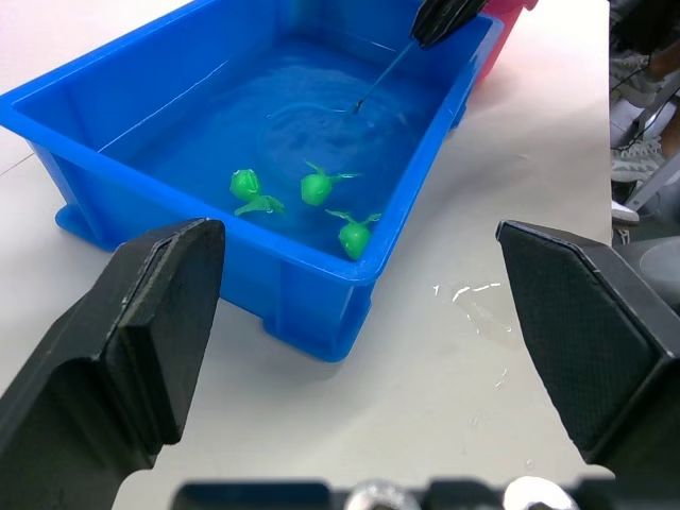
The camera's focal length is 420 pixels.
farther target (point [350, 166], point [579, 373]): Point [350, 166].
point [180, 205] range from camera: 0.168 metres.
farther from camera (point [604, 131] vs point [420, 174]): Point [604, 131].
lens-to-point [541, 241] distance: 0.082 metres.
Distance (point [298, 114], point [420, 174]): 0.155 metres.
distance between point [604, 131] and point [180, 205]: 0.406 metres.
